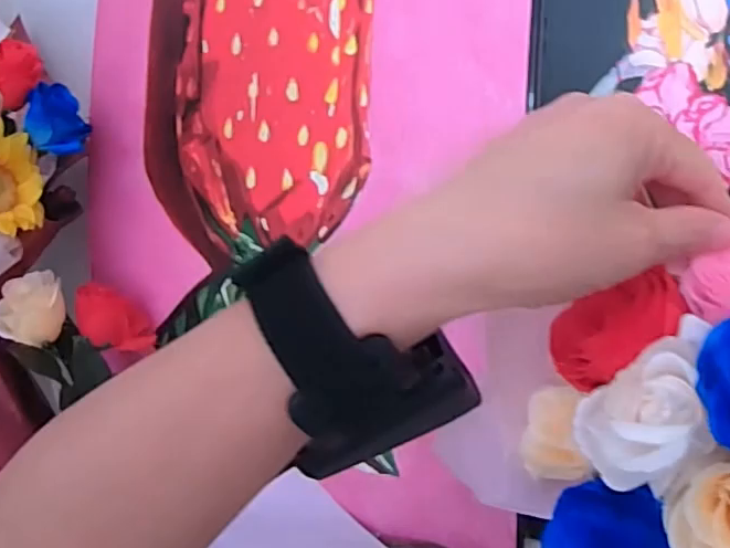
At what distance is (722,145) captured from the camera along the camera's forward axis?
39.0 cm

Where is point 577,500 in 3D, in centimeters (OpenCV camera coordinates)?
(6.8, 8.0, 21.9)

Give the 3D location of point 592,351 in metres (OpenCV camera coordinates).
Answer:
(0.076, 0.028, 0.221)

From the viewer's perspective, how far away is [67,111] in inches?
20.58

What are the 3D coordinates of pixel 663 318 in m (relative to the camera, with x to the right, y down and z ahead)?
(0.099, 0.017, 0.213)

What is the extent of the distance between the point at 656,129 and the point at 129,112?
0.52m

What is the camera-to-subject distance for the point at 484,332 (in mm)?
255

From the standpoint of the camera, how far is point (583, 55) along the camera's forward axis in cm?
42.0

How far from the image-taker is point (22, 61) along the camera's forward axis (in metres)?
0.49

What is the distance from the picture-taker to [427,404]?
225 millimetres

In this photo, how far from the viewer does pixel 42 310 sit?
1.695ft

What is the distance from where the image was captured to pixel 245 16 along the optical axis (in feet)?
1.71

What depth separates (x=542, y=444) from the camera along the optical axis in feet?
0.82
